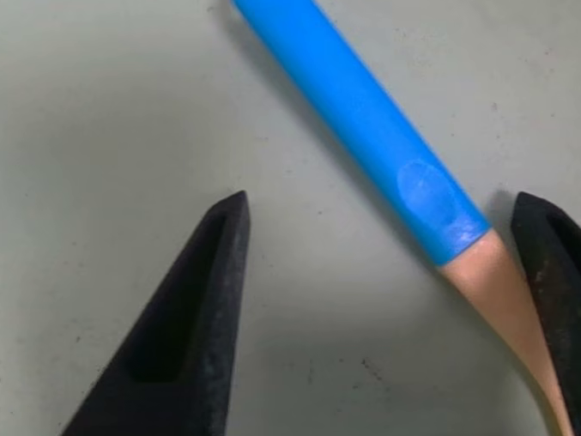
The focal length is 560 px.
How far is the surface at 180,63 from where the picture was taken? A rough figure will do.
Answer:
139 mm
Tell me if the surface at 373,268 is nearer to the camera than 60 mm.
Answer:
no
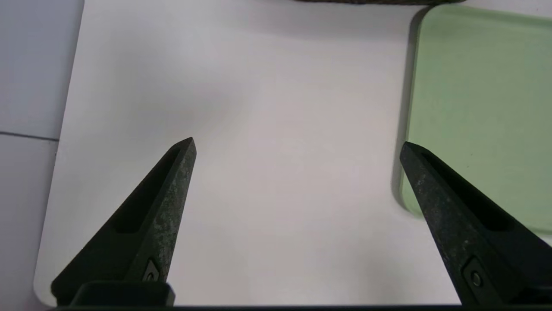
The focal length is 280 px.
How far is the surface at 208,29 from where the picture was taken? A rough figure will do.
Answer:
354 mm
Tell me if the surface at 22,49 is nearer to the camera than 800 mm.
Answer:
yes
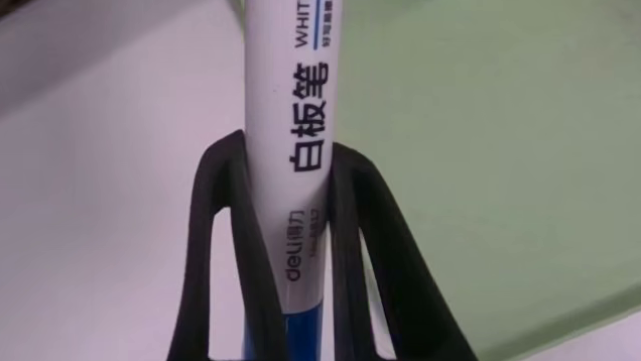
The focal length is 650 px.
How far is the surface at 236,91 from where the picture was taken? A rough figure will do.
Answer:
335 mm
Tell me if the surface at 451,117 is nearer to the camera than 400 mm.
Answer:
yes
